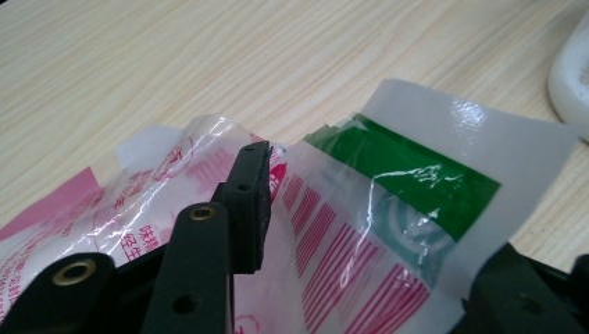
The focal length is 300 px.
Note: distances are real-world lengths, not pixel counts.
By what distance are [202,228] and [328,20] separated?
0.565 ft

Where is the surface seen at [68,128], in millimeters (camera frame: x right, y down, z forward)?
(-148, -25, 196)

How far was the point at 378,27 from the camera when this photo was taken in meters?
0.18

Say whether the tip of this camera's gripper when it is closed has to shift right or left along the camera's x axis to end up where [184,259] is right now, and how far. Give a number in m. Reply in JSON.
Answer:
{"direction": "left", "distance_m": 0.031}

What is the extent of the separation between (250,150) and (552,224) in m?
0.12

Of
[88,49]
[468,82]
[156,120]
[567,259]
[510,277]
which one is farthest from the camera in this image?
[88,49]

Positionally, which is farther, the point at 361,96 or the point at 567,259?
the point at 361,96

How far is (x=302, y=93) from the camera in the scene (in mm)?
169

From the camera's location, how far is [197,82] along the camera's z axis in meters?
0.19

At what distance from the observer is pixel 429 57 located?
0.16 metres

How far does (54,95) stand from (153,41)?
3.17 inches

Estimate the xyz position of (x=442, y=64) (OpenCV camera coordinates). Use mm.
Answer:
(78, -54, 159)

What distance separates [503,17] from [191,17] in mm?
205

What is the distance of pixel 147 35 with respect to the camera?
0.743ft

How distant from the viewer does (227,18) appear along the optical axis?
216mm

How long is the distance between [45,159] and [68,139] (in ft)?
0.06

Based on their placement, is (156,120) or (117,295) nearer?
(117,295)

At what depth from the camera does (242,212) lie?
0.07 meters

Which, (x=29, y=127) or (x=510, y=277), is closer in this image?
(x=510, y=277)

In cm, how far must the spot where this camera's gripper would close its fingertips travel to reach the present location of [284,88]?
8.0

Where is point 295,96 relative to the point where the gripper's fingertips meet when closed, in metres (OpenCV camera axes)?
(-0.009, -0.041, 0.058)

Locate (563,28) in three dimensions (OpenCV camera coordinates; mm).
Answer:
(138, -71, 154)

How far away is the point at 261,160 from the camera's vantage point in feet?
0.29

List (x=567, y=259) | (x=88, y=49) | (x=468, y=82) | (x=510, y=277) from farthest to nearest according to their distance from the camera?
(x=88, y=49)
(x=468, y=82)
(x=567, y=259)
(x=510, y=277)

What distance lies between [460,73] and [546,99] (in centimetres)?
3.9

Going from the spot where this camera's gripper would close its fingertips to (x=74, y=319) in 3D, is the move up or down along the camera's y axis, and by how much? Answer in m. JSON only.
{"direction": "down", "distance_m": 0.022}

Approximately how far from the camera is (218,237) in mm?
63
